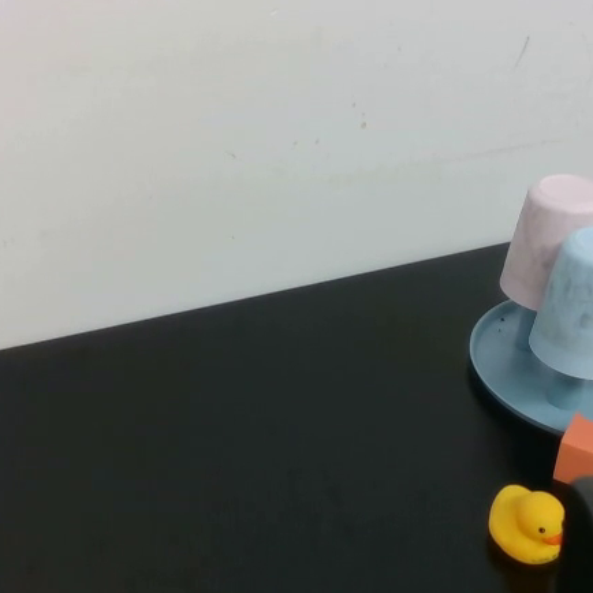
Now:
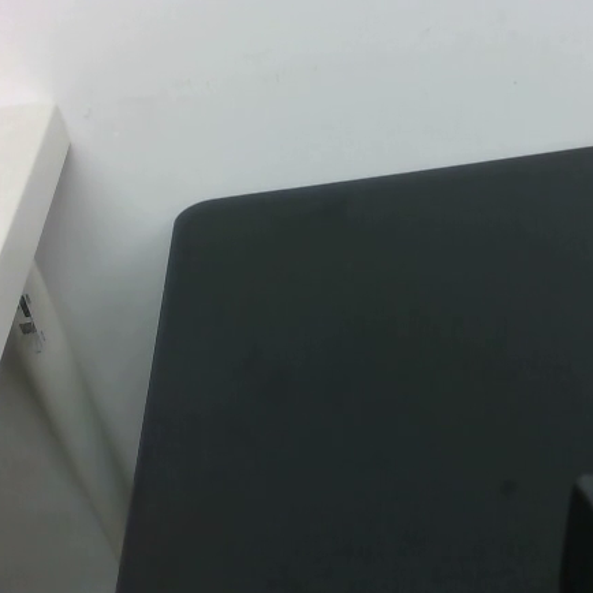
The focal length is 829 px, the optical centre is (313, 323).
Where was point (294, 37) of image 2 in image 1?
[22, 208]
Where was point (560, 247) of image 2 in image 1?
[290, 388]
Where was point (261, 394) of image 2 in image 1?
[18, 581]
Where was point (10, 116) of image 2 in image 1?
out of view
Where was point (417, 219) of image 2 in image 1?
[159, 368]
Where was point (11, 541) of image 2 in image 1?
out of view
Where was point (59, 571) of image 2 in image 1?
out of view
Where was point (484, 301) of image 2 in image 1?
[228, 450]
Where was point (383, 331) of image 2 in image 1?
[136, 493]
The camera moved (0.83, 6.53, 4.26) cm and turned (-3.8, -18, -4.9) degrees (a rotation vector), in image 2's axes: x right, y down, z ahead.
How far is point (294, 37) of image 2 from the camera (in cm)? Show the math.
In image 1: (22, 208)
Lens distortion: small
With the camera's turn undone = (22, 208) rotated by (3.8, 18, 4.9) degrees = (304, 146)
Parallax in y = 146 - 37 = 109 px
Pixels from centre = 146 - 323 = -177 px
Depth = (focal length · move down - pixels from centre · move ahead) / parallax = (829 · 6.53 - (-177) · 4.26) / 109 = (5413.37 - (-754.02)) / 109 = 6167.39 / 109 = 56.6 cm
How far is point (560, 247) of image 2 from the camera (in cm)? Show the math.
In image 1: (290, 388)
Lens distortion: small
With the camera's turn undone = (290, 388) rotated by (3.8, 18, 4.9) degrees = (553, 343)
Parallax in y = 343 - 247 = 96 px
Pixels from centre = 343 - 323 = 20 px
Depth = (focal length · move down - pixels from centre · move ahead) / parallax = (829 · 6.53 - 20 · 4.26) / 96 = (5413.37 - 85.2) / 96 = 5328.17 / 96 = 55.5 cm
